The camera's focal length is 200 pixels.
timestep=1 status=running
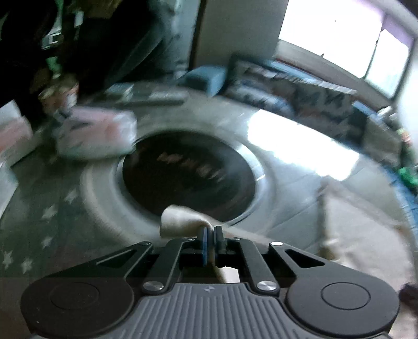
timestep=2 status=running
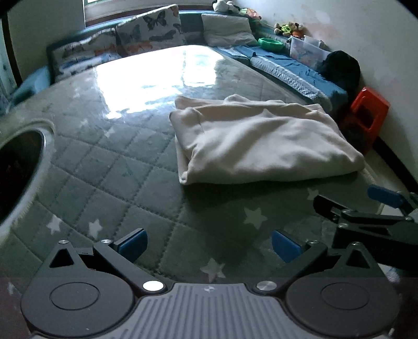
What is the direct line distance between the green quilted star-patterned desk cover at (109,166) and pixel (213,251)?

6.3 inches

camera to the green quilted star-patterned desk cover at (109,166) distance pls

8.7 inches

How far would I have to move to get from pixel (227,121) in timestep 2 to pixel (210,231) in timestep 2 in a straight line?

5.8 inches

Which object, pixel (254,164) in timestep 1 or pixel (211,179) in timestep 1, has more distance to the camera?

pixel (254,164) in timestep 1

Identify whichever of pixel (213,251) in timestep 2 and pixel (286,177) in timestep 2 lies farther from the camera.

pixel (286,177) in timestep 2

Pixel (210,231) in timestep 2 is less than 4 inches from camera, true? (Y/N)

N

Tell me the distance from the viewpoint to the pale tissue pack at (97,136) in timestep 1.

10.4 inches

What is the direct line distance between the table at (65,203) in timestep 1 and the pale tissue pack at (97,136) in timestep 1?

4.7 inches

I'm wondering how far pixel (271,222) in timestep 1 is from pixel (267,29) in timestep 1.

74.5 inches

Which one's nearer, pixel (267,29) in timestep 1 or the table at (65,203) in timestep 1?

the table at (65,203) in timestep 1

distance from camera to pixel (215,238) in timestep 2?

7.2 inches

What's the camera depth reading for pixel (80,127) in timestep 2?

10.5 inches

